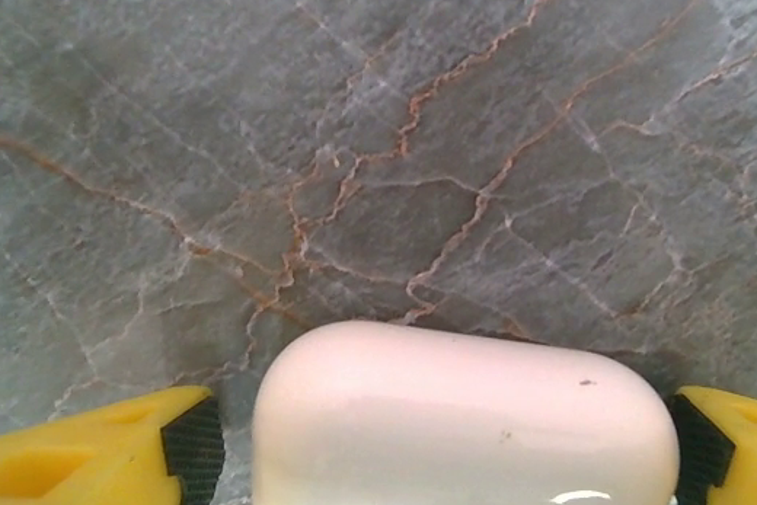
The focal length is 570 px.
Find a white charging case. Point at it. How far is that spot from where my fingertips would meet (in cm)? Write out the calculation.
Where the fingertips would meet: pixel (441, 411), depth ≈ 9.3 cm
White charging case: pixel (402, 438), depth ≈ 7.5 cm
Ahead = object depth − fingertip depth = 7.5 − 9.3 = -1.8 cm
Right of the fingertips ≈ -0.5 cm
Down from the fingertips ≈ -0.3 cm
Straight-line distance = √(ahead² + right² + down²) = √((-1.8)² + (-0.5)² + (-0.3)²) = 1.9 cm
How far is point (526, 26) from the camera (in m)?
0.075
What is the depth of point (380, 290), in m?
0.088
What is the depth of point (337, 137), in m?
0.080
